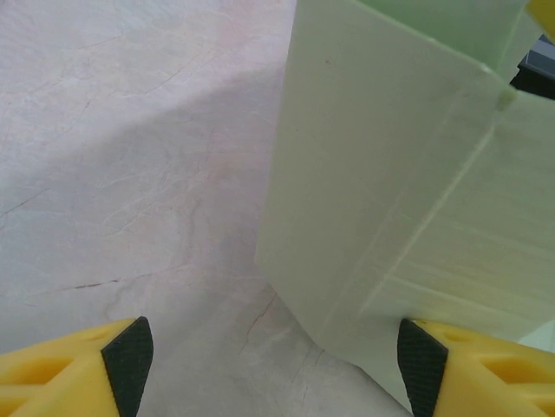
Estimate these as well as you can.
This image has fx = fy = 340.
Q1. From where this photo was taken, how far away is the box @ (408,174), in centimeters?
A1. 7.0

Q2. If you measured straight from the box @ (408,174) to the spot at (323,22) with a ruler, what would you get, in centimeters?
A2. 3.6

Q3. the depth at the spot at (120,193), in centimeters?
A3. 18.2

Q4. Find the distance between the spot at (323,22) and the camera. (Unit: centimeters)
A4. 7.0

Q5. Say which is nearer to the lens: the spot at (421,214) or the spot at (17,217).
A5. spot at (421,214)

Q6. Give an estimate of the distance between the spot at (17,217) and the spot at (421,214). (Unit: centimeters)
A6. 17.8

